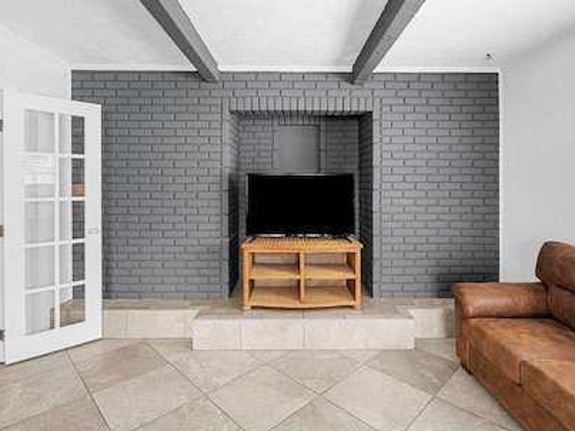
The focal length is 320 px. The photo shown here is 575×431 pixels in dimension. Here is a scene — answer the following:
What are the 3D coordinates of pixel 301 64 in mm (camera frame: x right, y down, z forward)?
(142, -1461, 3016)

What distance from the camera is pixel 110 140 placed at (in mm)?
3130

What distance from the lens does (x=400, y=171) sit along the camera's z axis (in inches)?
125

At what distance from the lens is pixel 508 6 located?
2010 mm

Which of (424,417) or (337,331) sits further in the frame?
(337,331)

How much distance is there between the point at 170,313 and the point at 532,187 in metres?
3.44

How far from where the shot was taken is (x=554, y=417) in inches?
61.4

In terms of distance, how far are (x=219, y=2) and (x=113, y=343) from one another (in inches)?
111

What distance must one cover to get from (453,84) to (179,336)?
352cm

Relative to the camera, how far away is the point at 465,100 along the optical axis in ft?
10.2

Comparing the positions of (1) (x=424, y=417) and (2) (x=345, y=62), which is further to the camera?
(2) (x=345, y=62)

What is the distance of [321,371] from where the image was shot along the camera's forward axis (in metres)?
2.41

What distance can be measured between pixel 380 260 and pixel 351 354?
3.22ft

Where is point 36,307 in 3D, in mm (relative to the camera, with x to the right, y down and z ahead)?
(-2073, 749, 2732)

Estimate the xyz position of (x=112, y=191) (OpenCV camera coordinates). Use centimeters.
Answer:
(-172, -24, 318)

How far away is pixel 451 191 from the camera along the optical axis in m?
3.20

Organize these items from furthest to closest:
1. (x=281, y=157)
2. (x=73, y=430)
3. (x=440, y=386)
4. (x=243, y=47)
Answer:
(x=281, y=157)
(x=243, y=47)
(x=440, y=386)
(x=73, y=430)

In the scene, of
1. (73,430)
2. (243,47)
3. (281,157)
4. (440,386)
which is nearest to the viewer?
(73,430)

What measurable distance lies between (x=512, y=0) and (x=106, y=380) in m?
3.71

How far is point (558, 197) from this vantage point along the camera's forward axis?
261cm

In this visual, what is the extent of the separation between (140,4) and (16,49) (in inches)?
51.7

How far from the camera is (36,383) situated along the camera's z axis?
2317mm

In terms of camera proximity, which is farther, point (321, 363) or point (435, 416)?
point (321, 363)
